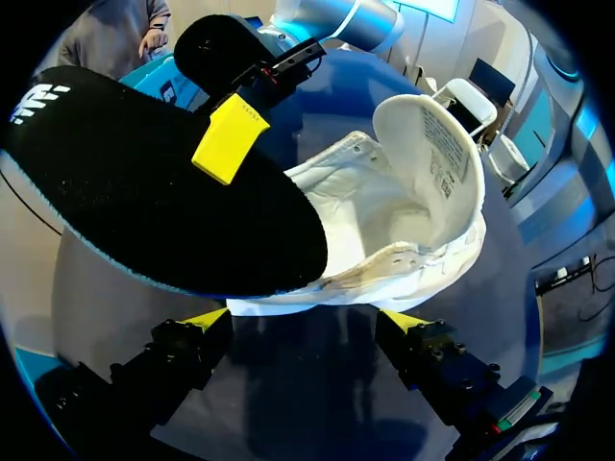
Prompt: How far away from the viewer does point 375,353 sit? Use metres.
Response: 0.161

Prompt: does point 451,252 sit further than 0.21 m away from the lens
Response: No.

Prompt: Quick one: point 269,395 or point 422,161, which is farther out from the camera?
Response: point 269,395

